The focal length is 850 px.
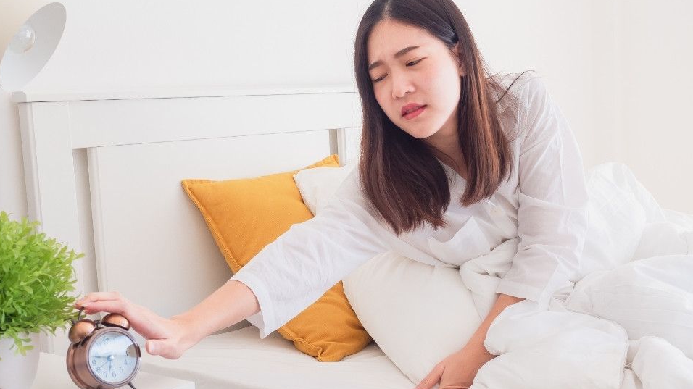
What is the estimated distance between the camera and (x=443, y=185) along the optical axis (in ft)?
5.32

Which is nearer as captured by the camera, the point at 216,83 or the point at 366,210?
the point at 366,210

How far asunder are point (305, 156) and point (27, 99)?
0.77 metres

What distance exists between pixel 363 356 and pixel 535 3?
6.48 ft

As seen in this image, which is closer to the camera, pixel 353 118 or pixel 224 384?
pixel 224 384

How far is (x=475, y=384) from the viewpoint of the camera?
137 cm

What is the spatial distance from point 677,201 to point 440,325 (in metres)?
2.35

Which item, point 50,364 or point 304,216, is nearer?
point 50,364

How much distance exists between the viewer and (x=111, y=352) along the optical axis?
1082 mm

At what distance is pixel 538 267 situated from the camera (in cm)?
155

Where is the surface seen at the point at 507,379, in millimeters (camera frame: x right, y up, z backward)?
(252, -290, -1325)

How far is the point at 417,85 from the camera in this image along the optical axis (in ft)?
4.95

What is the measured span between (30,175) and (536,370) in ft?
3.19

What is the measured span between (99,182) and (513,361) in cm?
87

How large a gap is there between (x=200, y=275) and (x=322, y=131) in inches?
21.6

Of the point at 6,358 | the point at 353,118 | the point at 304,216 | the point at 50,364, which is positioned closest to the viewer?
the point at 6,358

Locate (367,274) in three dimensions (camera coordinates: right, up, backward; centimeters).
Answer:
(4, -17, -175)

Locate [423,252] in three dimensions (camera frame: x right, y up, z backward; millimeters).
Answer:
(152, -114, -1668)

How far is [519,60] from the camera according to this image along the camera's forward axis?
3140 millimetres

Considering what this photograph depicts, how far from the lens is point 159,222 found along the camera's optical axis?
177 centimetres

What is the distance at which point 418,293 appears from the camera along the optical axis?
1.62 m

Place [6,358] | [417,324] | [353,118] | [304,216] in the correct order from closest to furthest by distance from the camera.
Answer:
[6,358] → [417,324] → [304,216] → [353,118]

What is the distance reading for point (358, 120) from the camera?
228cm
